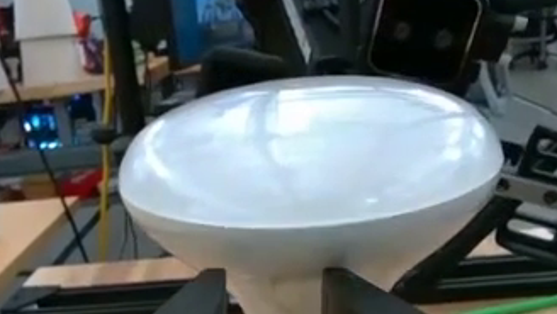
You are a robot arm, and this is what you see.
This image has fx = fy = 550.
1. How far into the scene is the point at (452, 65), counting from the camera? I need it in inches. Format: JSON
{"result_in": 12}
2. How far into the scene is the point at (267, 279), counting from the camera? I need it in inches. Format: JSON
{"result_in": 5}
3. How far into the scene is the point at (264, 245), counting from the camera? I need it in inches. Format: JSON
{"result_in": 4}
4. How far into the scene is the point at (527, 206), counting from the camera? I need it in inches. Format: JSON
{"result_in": 11}
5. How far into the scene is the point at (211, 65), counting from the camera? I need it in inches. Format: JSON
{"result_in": 13}
